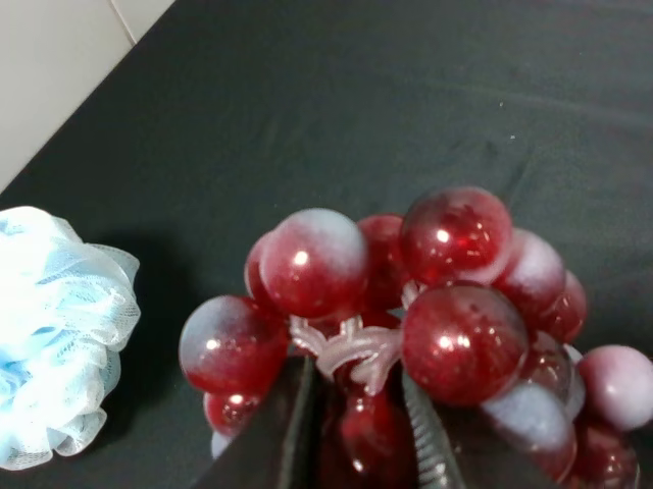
Relative to the camera, the grapes at pixel (449, 336) sits at a depth of 90 millimetres.
Of the surface at (68, 167) and the surface at (371, 287), the camera is farther from the surface at (68, 167).
Out of the surface at (523, 243) and the surface at (188, 208), the one further from the camera is the surface at (188, 208).
In the real scene, the surface at (186, 236) and the surface at (188, 208) are separated by 24 millimetres, point to point.
The camera sees the surface at (186, 236) at a depth of 427 millimetres.
